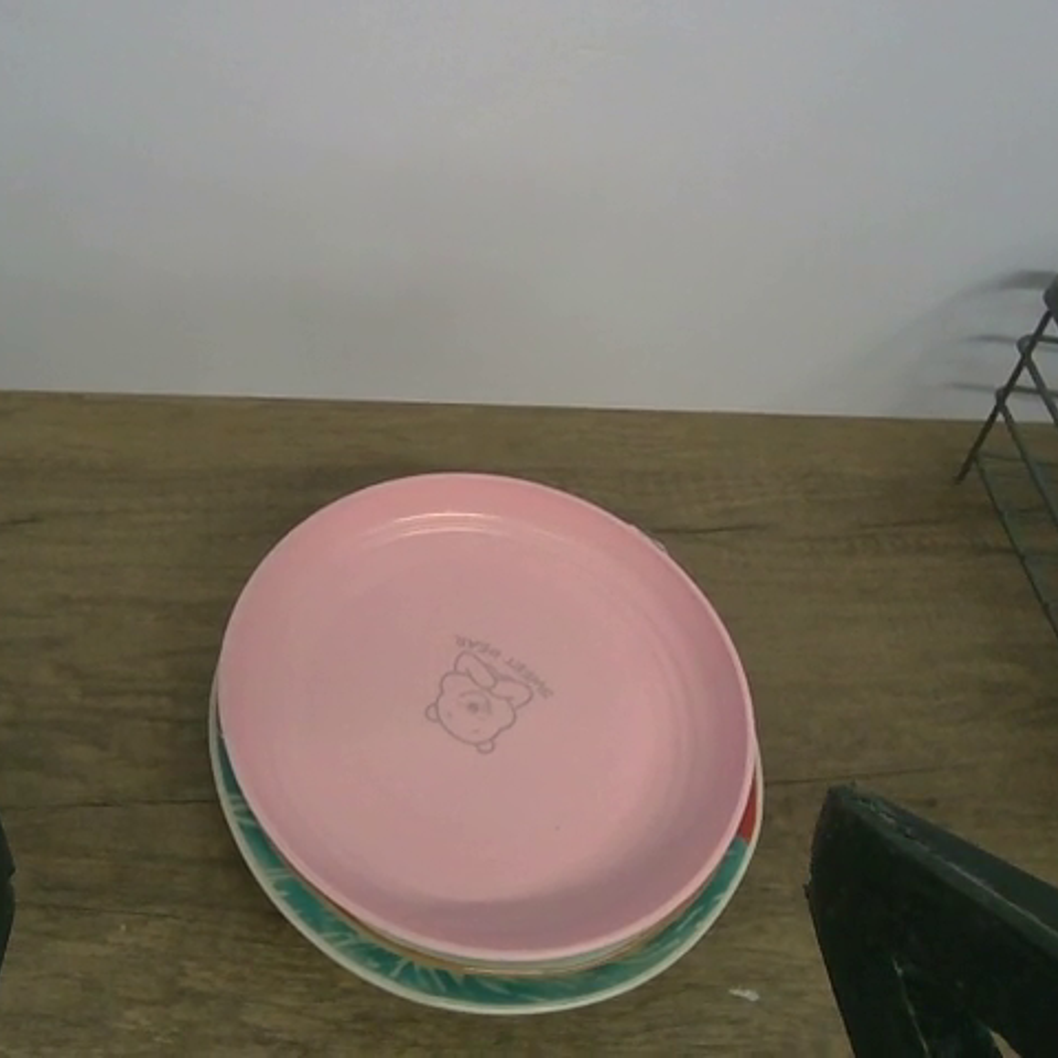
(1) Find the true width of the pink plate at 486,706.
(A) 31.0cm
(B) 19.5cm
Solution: (B)
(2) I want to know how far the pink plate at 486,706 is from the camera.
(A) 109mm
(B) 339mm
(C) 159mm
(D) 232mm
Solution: (B)
